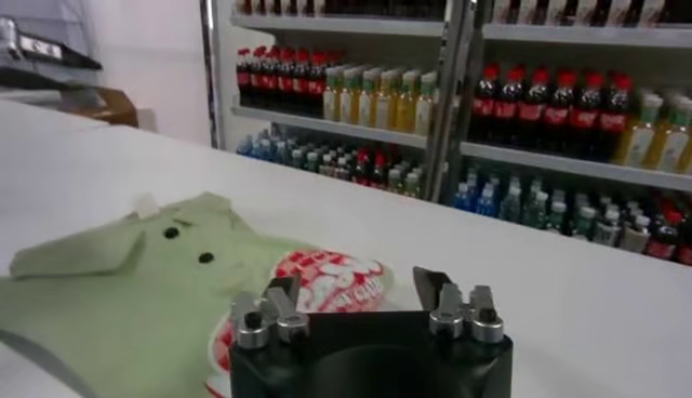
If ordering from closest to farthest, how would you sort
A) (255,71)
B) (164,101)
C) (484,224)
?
1. (484,224)
2. (255,71)
3. (164,101)

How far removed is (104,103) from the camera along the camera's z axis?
283.4 centimetres

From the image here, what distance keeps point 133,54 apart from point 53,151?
94.82 inches

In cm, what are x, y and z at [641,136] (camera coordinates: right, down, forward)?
(80.4, -18.3, 97.7)

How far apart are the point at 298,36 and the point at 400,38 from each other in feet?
1.625

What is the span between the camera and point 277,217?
462 millimetres

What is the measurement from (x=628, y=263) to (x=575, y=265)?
66 mm

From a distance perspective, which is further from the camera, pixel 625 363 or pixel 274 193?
pixel 274 193

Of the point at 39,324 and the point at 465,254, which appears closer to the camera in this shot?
the point at 39,324

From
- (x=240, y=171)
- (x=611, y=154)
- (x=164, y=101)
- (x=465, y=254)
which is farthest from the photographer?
(x=164, y=101)

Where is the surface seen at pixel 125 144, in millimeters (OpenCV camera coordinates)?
(-457, -120, 725)

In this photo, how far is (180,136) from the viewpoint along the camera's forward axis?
267.9 cm

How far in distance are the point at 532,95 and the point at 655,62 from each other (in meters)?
0.459

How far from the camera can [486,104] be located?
44.28 inches

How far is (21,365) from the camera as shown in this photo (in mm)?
244

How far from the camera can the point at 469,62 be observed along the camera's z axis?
1.053 m

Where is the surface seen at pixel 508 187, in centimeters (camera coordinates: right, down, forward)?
(57.3, -5.6, 128.8)

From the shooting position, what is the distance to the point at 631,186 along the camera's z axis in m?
1.196

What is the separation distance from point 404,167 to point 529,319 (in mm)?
1098

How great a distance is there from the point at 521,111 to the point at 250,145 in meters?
1.113

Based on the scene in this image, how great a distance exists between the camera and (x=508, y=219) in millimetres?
1185

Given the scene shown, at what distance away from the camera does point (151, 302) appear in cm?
30.1

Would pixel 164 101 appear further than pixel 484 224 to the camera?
Yes
